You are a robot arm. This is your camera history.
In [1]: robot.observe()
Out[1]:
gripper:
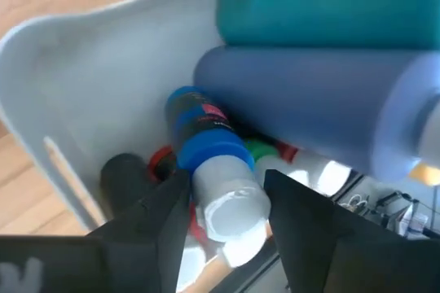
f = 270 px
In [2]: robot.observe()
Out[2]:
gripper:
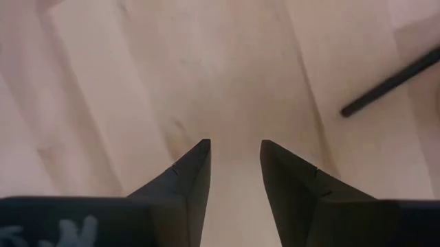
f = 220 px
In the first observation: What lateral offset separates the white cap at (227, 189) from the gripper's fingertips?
left: 0.3cm

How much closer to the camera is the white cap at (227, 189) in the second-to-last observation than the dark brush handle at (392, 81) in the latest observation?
2.7cm

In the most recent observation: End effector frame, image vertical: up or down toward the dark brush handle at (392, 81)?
up

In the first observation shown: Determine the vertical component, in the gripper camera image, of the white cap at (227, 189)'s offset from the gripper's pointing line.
up: 1.1cm

